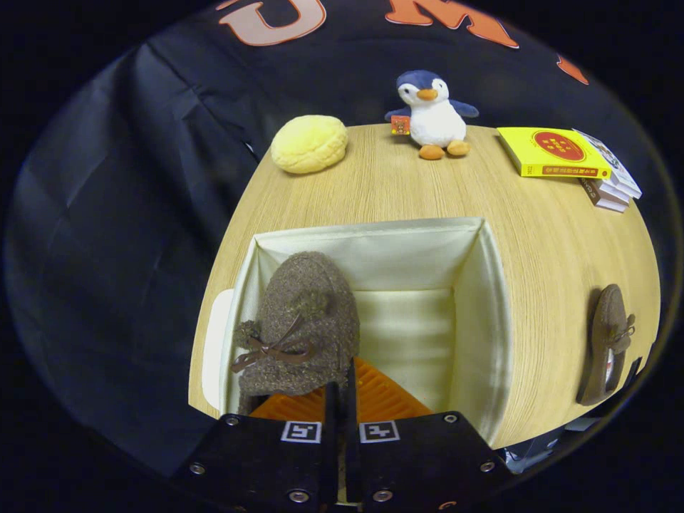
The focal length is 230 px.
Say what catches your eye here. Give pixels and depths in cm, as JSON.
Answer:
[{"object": "open cream fabric storage box", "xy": [375, 239], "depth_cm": 18.0}, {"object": "plush penguin", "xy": [432, 114], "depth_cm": 34.3}, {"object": "wooden table", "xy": [539, 235], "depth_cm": 28.9}, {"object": "yellow bun-shaped cushion", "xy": [309, 144], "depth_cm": 38.9}, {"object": "brown fuzzy shoe", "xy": [304, 320], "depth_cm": 13.0}]

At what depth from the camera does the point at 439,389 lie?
0.702 feet

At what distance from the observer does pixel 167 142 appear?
0.536 metres

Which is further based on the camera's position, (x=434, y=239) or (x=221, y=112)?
(x=221, y=112)

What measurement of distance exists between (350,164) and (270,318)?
0.427m

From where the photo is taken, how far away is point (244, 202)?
1.597ft

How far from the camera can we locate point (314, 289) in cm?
14.8

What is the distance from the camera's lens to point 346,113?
0.612m

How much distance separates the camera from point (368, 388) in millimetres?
97

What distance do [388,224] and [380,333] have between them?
0.164m

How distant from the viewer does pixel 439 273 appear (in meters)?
0.225

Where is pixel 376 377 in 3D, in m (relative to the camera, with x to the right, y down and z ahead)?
(0.019, 0.073, 0.108)

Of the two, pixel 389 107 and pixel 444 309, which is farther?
pixel 389 107

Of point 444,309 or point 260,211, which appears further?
point 260,211

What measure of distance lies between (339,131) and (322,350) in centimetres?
44.6

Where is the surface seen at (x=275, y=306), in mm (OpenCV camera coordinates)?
(-43, 37, 143)

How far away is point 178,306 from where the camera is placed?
0.653 m

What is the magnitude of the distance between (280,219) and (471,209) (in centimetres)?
34.7
